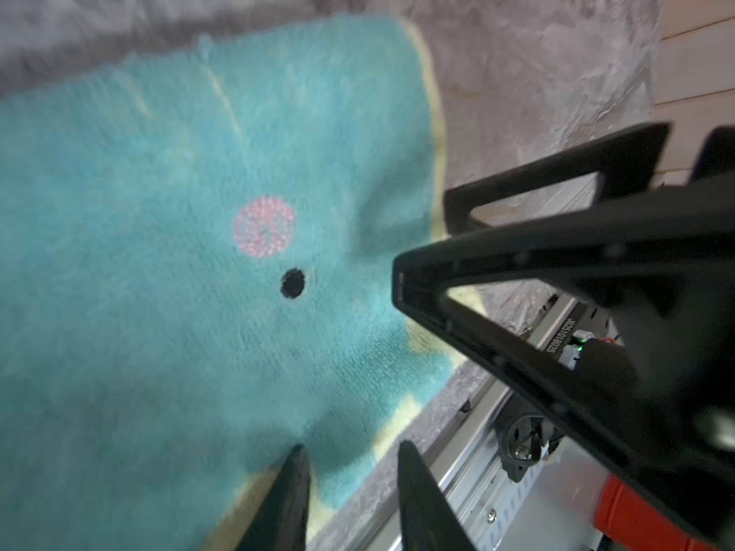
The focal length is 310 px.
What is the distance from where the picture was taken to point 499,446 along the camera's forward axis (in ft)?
0.76

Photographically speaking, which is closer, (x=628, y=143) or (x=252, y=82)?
(x=252, y=82)

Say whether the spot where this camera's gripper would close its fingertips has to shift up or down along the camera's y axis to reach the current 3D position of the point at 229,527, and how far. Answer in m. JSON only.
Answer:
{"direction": "down", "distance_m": 0.020}

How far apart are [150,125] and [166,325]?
44 millimetres

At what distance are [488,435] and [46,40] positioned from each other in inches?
10.56

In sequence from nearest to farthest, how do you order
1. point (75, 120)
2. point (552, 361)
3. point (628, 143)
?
point (75, 120) → point (552, 361) → point (628, 143)

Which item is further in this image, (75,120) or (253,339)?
(253,339)

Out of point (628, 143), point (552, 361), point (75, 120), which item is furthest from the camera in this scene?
point (628, 143)

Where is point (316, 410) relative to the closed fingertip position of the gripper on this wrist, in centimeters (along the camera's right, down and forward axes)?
(-1.3, -0.8, 1.7)

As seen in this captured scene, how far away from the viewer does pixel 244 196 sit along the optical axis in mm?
80

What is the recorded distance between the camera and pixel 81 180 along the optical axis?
6.1 centimetres

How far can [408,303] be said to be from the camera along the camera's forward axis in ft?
0.30

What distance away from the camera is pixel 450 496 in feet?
0.66

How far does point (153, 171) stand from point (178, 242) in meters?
0.02

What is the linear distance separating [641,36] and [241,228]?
0.39m

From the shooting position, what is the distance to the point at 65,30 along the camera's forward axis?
0.06 m

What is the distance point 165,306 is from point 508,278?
3.32 inches

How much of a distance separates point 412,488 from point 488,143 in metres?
0.15

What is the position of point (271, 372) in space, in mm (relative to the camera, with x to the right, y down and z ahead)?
(-31, 29, 97)

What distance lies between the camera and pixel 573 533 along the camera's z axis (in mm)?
424

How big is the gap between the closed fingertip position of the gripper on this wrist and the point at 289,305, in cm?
4.9

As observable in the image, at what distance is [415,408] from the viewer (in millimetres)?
141

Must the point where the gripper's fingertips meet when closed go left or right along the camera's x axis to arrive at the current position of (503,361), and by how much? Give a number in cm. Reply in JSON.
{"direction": "right", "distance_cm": 4.2}

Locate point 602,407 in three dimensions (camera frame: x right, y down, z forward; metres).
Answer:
(0.057, 0.030, 0.077)

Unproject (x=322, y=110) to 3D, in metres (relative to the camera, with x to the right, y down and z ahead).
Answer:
(-0.013, -0.044, 0.090)

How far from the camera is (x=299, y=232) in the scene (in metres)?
0.09

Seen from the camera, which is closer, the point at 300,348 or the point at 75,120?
the point at 75,120
